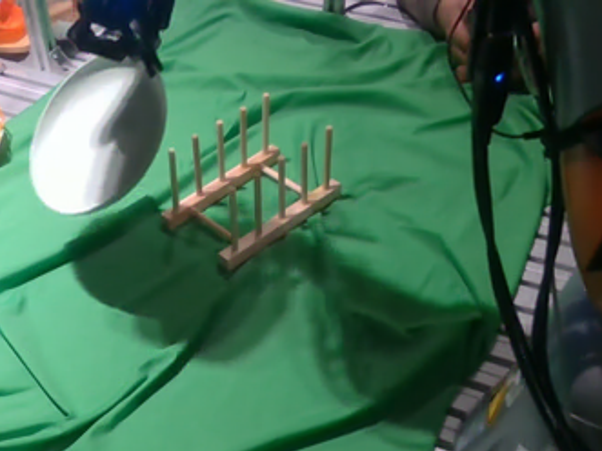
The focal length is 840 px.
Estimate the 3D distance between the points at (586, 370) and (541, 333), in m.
0.050
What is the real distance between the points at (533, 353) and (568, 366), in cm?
3.3
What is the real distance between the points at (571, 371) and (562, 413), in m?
0.036
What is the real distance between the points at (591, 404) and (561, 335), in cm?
6.1
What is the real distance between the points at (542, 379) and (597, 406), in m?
0.047
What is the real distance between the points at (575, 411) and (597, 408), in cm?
1.7
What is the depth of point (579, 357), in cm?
67.1
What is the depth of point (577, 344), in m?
0.674
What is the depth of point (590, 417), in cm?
66.4
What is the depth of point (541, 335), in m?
0.699
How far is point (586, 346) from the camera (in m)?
0.670
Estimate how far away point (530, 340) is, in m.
0.709
